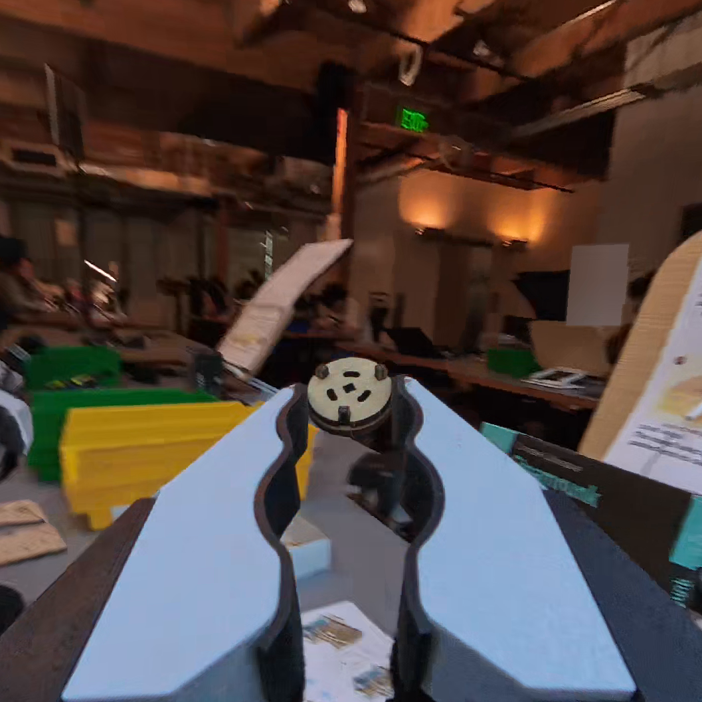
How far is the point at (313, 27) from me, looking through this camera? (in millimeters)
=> 5281
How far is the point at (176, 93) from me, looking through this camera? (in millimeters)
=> 5228
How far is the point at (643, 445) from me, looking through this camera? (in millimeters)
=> 384
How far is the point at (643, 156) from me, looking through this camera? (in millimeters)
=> 5088
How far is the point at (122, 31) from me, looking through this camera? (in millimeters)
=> 4851
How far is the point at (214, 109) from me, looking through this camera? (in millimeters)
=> 5376
